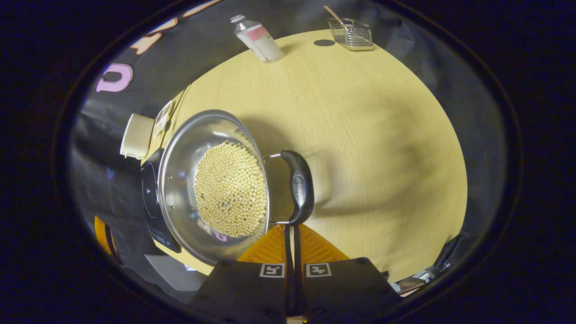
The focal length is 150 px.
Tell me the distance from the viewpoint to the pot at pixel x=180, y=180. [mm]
Around 246 mm.
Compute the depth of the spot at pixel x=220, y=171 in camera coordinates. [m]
Maybe 0.234 m.
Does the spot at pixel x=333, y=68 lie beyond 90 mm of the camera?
Yes.
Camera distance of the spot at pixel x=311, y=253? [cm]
About 8.4 cm.
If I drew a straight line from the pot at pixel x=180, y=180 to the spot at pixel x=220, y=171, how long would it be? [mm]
roughly 116 mm
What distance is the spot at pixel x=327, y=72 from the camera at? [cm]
It's about 20.9 cm away.
